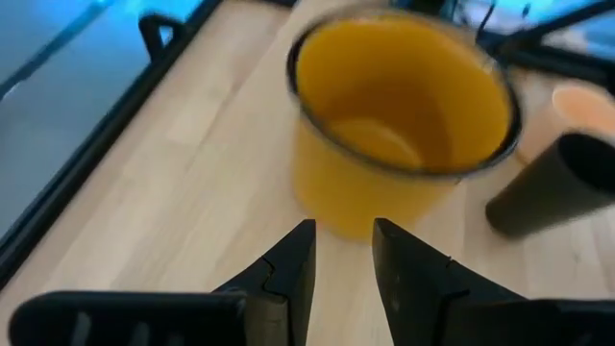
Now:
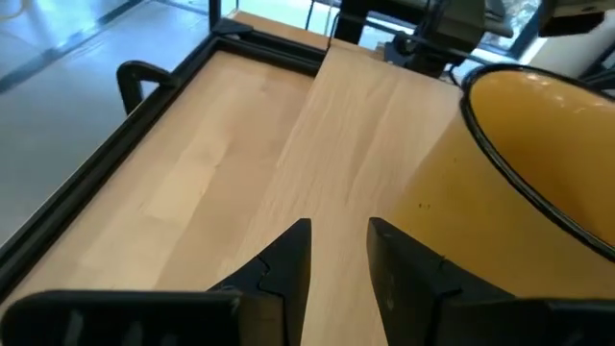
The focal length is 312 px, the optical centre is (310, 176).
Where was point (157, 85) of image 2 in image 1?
[173, 33]
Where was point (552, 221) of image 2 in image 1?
moved
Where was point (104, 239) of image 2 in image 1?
[136, 157]
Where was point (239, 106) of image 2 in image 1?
[245, 48]
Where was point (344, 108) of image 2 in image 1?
hidden
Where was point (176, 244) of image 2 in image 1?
[189, 162]
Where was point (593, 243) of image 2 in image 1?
moved
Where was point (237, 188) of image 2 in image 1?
[239, 119]
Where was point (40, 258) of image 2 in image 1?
[93, 169]
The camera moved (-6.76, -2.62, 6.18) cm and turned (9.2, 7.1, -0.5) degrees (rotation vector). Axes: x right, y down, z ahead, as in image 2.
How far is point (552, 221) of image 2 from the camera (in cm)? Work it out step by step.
Same point in image 1: it moved, so can't triangulate
Depth by eye: about 8.4 cm
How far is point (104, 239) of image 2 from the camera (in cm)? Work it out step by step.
Same point in image 1: (136, 157)
Lens distortion: small
Without the rotation = (136, 157) rotated by (-9.2, -7.1, 0.5) degrees = (81, 206)
Parallax in y = 206 - 239 = -33 px
Pixels from centre = 206 - 176 = 30 px
Depth = (focal length * move down - pixels from centre * move ahead) / parallax = (312 * (-2.62) - 30 * 6.18) / (-33) = (-817.44 - 185.4) / (-33) = -1002.84 / (-33) = 30.4 cm
